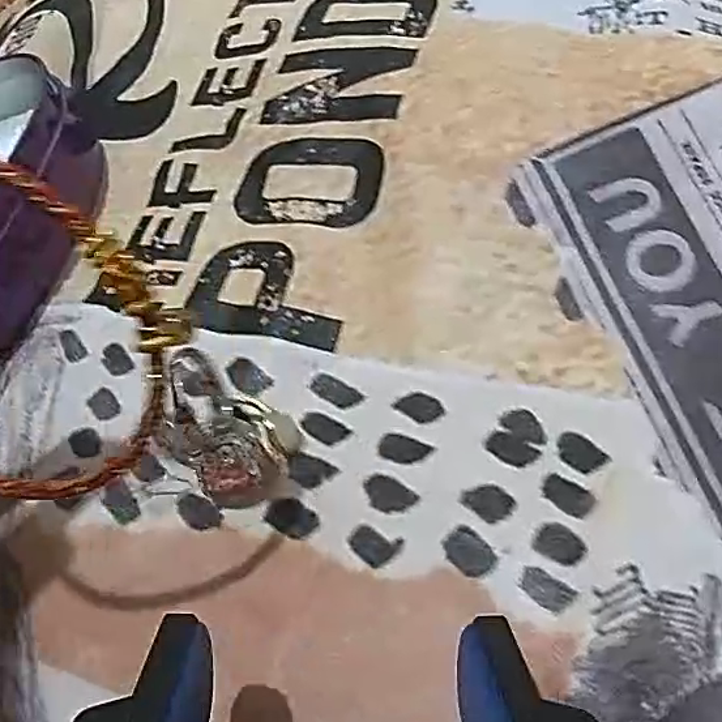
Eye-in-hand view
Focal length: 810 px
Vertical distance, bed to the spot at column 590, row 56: 0.026 meters
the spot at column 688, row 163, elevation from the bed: 0.019 meters
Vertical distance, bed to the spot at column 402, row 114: 0.020 meters
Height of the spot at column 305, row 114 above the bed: 0.018 meters
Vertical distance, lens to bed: 0.138 meters
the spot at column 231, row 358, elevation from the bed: 0.000 meters
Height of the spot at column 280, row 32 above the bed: 0.025 meters
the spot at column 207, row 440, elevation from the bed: 0.000 meters
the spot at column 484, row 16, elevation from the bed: 0.028 meters
